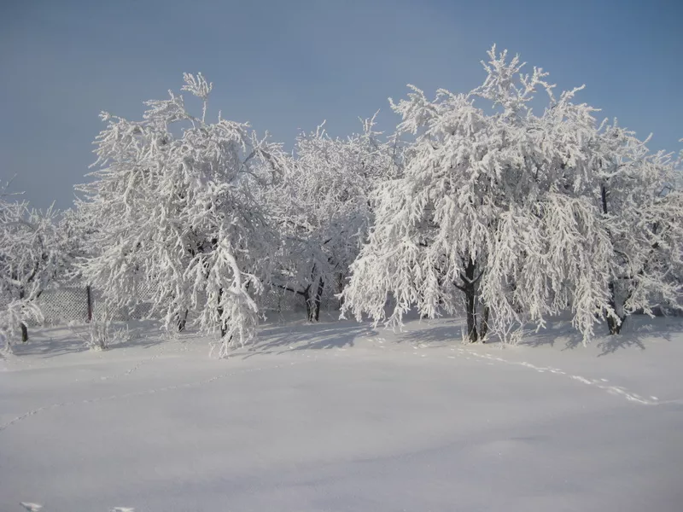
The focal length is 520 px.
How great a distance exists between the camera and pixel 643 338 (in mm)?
12328

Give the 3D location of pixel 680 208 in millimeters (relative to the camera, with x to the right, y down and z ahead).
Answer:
(8718, -1220, 13305)

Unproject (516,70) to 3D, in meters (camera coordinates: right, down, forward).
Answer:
(3.87, -4.11, 11.45)

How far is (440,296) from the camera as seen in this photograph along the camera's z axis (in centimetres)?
1138

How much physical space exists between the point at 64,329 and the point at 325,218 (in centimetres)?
1009

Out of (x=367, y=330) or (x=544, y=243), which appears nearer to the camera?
(x=544, y=243)

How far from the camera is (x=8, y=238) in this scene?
16.0 metres

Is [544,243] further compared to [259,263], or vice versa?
[259,263]

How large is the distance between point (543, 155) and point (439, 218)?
8.11ft

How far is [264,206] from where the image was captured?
16312mm

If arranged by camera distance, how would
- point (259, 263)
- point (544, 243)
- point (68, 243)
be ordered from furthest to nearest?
point (68, 243), point (259, 263), point (544, 243)

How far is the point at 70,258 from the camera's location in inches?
707

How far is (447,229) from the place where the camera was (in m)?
10.7

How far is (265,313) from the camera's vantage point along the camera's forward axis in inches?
852

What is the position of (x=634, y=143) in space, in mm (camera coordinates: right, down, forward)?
(7739, -2963, 13633)

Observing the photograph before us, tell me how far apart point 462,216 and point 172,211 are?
653 cm

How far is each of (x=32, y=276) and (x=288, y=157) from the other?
32.3 ft

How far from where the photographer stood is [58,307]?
20125mm

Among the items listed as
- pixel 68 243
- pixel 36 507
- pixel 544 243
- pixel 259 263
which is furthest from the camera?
pixel 68 243

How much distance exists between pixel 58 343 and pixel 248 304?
7.50 m

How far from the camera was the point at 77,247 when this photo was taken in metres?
18.5

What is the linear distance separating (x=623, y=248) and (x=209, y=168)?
1059cm

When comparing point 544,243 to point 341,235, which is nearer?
point 544,243
